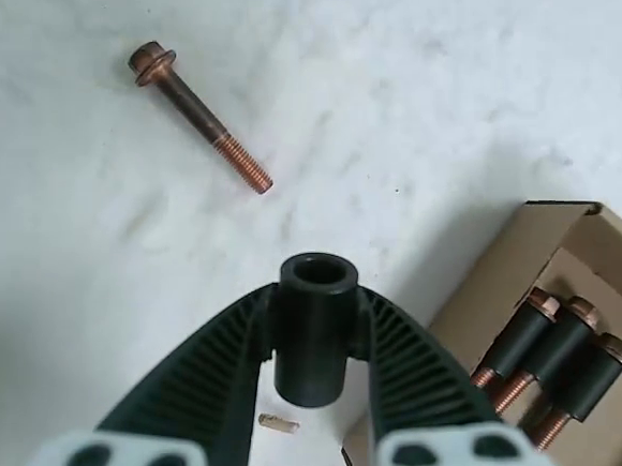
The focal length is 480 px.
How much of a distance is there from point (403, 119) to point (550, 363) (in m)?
0.135

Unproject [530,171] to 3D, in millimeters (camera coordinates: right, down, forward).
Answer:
(108, -30, 236)

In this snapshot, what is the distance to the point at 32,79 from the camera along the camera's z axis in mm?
195

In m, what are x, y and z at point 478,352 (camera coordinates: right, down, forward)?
(0.066, 0.047, 0.188)

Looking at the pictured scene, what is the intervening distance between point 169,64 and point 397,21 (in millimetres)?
102

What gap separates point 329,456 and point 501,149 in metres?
0.170

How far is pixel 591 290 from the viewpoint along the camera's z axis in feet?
0.809

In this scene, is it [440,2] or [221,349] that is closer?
[221,349]

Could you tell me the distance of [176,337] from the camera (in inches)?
8.50

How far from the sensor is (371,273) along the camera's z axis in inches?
8.92

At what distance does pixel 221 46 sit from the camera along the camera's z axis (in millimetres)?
207

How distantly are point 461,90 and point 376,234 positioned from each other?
79mm

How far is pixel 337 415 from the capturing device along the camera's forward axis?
23.1 centimetres

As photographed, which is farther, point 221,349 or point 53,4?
point 53,4

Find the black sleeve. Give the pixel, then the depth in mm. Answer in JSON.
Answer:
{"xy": [315, 343], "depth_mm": 123}

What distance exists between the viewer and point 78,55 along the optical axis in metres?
0.197

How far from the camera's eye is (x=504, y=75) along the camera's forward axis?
0.754 ft
